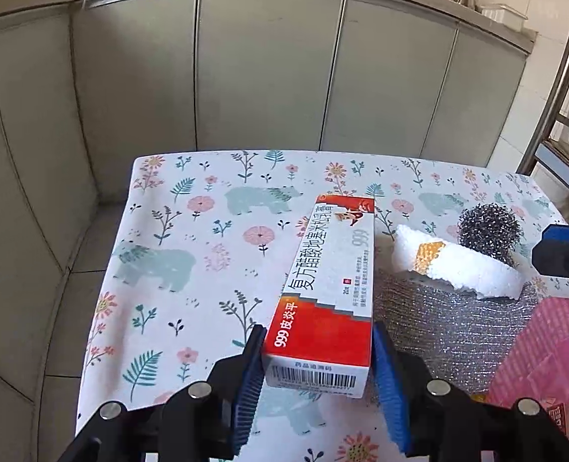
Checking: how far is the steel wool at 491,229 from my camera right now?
18.5 cm.
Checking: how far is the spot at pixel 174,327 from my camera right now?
16.3 cm.
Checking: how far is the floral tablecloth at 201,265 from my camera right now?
20.1 cm.
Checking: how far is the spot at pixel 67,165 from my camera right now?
71.5 cm.
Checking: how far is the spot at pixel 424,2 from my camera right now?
65.9 cm.
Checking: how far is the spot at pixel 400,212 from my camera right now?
26.1 cm.
